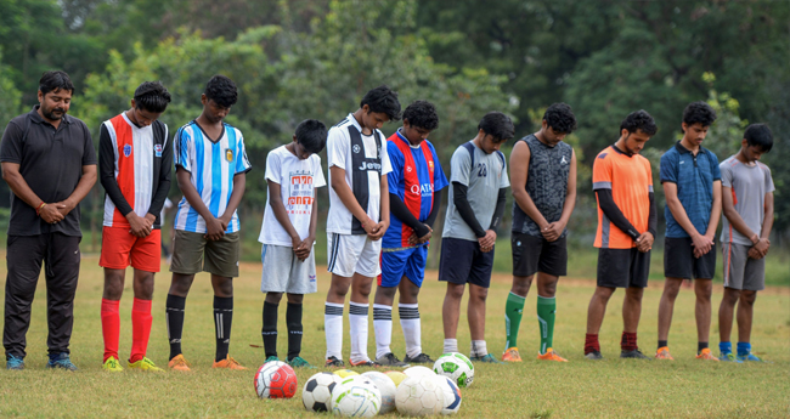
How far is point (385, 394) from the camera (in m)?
9.812
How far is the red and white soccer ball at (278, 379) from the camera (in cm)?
1047.7
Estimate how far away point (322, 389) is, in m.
9.609
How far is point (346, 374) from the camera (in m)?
10.109
